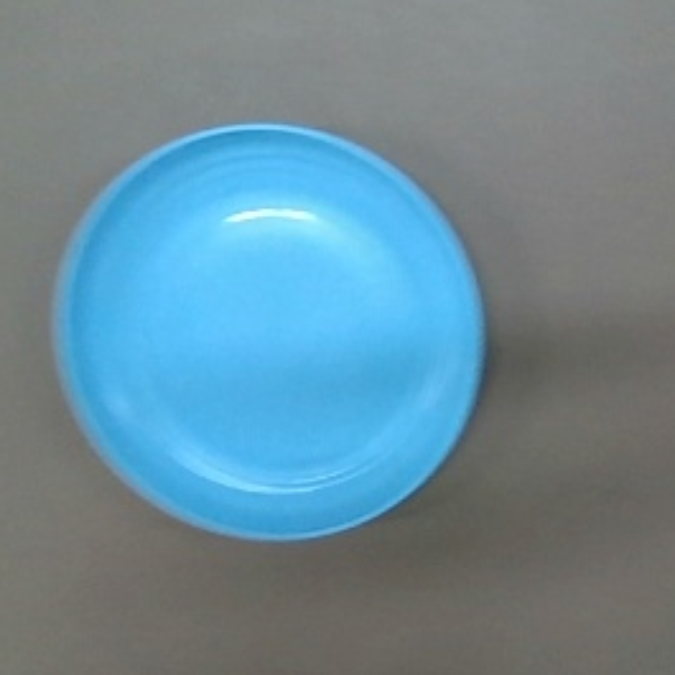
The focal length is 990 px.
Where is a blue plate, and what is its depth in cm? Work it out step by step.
Pixel: (268, 317)
Edges: (54, 332), (482, 332)
Apparent span = 482 − 54 = 428 px
True span ≈ 20.0 cm
Distance = focal length × true span / apparent span = 990 × 20.0 / 428 = 46.3 cm
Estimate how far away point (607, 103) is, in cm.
46.1
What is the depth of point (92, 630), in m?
0.529
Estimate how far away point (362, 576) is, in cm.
52.1
